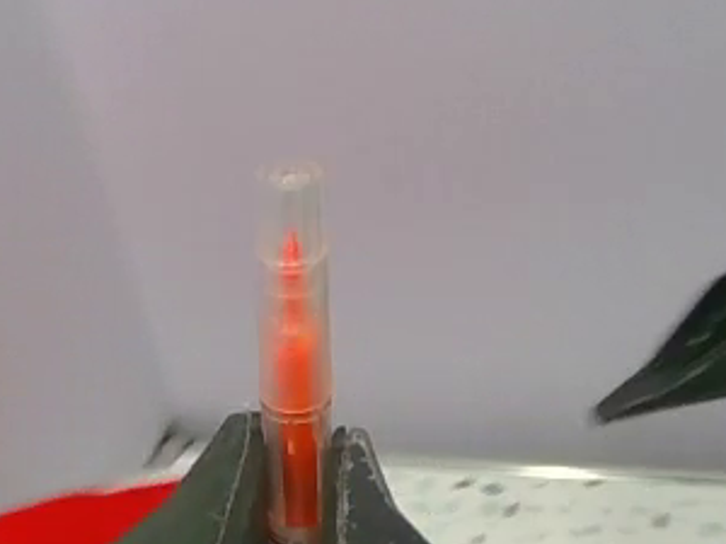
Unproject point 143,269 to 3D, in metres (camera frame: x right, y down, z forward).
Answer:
(-0.208, -0.002, 0.894)

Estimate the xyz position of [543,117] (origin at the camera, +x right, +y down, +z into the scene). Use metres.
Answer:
(0.138, -0.118, 0.727)

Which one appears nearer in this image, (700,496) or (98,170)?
(700,496)

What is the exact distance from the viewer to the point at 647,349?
0.80 m

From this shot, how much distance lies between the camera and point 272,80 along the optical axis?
0.77m

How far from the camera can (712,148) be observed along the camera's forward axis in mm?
706

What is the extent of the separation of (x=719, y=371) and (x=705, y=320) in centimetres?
3.2

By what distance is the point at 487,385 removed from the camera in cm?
85.9

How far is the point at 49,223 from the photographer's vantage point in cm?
76.9

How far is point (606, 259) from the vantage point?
0.77m

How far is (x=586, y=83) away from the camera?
70.6 centimetres

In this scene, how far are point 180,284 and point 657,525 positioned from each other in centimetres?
47.2

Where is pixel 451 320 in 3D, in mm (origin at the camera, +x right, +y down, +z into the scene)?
(78, 43, 836)

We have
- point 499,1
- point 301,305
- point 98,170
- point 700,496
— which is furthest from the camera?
point 98,170

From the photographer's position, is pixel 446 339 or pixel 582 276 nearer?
pixel 582 276

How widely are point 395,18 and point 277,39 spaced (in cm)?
9.8

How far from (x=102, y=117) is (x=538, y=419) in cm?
47.4

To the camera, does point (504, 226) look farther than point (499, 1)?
Yes

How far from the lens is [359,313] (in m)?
0.86

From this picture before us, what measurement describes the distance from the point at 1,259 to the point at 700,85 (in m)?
0.53

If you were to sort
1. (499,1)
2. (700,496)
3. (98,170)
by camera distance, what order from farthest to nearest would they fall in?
(98,170) > (700,496) > (499,1)

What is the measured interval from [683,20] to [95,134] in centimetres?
49.3

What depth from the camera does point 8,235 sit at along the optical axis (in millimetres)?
720
